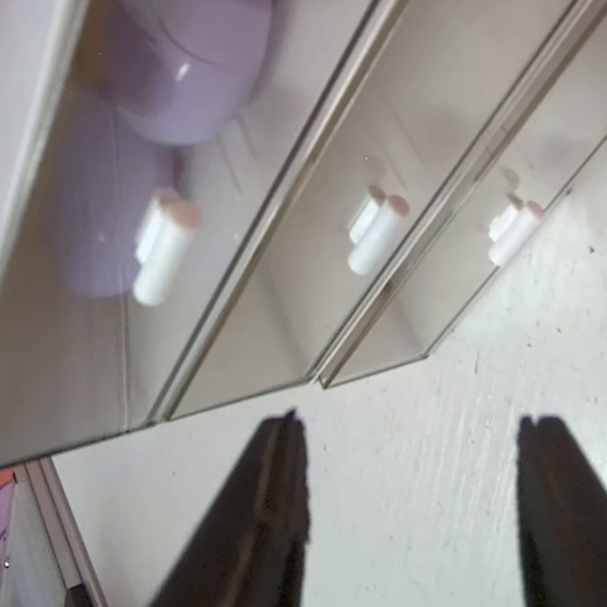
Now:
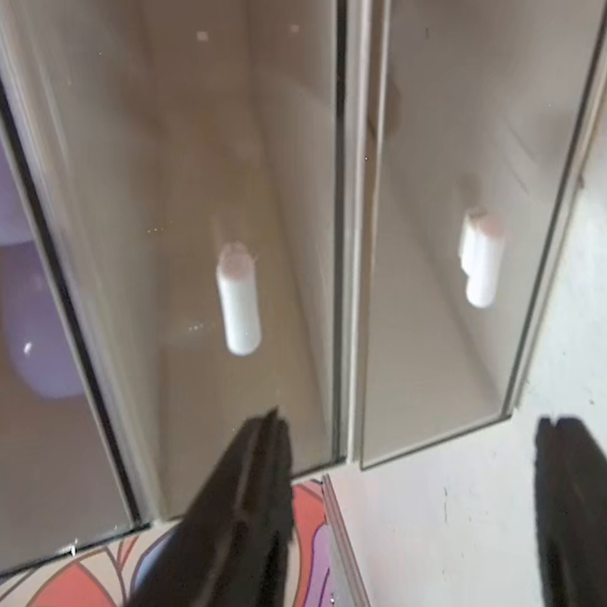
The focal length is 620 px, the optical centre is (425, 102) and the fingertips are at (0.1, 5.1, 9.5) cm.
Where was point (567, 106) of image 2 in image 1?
[584, 140]
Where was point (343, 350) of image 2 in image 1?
[371, 290]
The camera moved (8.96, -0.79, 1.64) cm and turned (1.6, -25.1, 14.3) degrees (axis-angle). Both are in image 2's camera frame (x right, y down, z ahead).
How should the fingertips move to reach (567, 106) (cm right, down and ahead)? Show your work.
Same point in image 1: (584, 140)
Lens distortion: small
Corrected for the turn = (584, 140) rotated by (-1.6, 25.1, -14.3) degrees = (942, 78)
Parallax in x = 942 - 567 = 375 px
Pixels from centre = 942 - 425 = 517 px
Depth = (focal length · move right - pixels from centre · move ahead) / parallax = (620 · 8.96 - 517 · 1.64) / 375 = (5555.2 - 847.88) / 375 = 4707.32 / 375 = 12.6 cm
Right of the camera = (x - centre x) · depth / focal length = (567 - 425) · 12.6 / 620 = 2.9 cm
Down from the camera = (y - centre y) · depth / focal length = (106 - 102) · 12.6 / 620 = 0.1 cm
Offset = (right, down, depth) - fingertips = (2.9, 0.1, 12.6) - (0.1, 5.1, 9.5) = (2.8, -5.0, 3.1) cm
Between the fingers? no
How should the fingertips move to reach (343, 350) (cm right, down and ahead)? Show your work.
Same point in image 1: (371, 290)
Lens distortion: small
Corrected for the turn = (371, 290) rotated by (-1.6, 25.1, -14.3) degrees = (707, 297)
Parallax in x = 707 - 343 = 364 px
Pixels from centre = 707 - 425 = 282 px
Depth = (focal length · move right - pixels from centre · move ahead) / parallax = (620 · 8.96 - 282 · 1.64) / 364 = (5555.2 - 462.48) / 364 = 5092.72 / 364 = 14.0 cm
Right of the camera ≈ -1.9 cm
Down from the camera ≈ 5.2 cm
Offset = (right, down, depth) - fingertips = (-1.9, 5.2, 14.0) - (0.1, 5.1, 9.5) = (-2.0, 0.1, 4.5) cm
Between the fingers? no
